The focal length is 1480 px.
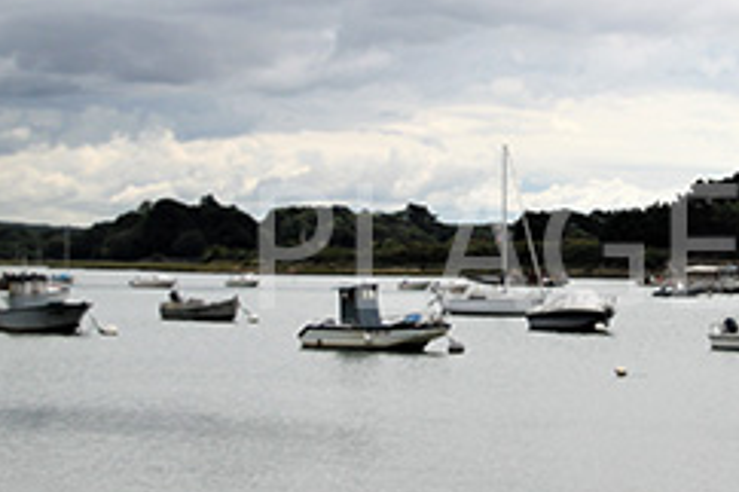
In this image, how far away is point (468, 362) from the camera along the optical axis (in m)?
68.8

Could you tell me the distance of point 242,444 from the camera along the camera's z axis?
3593 cm

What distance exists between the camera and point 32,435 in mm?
37927

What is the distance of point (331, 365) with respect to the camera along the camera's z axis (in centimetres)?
6616

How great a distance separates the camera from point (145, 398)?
50.5 meters

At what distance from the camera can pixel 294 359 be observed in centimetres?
7206

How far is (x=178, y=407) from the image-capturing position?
46975mm
